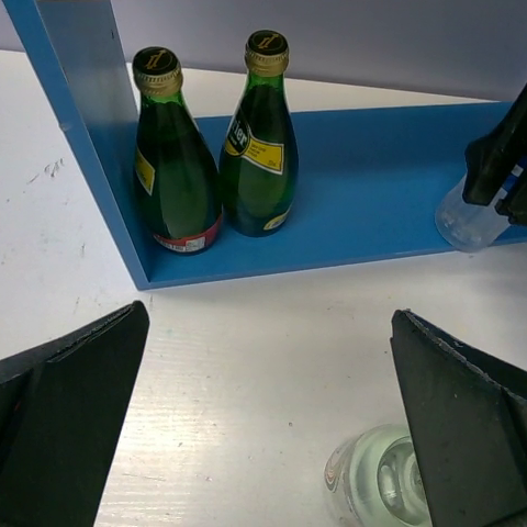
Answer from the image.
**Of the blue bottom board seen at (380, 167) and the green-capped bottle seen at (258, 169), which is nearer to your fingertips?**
The green-capped bottle.

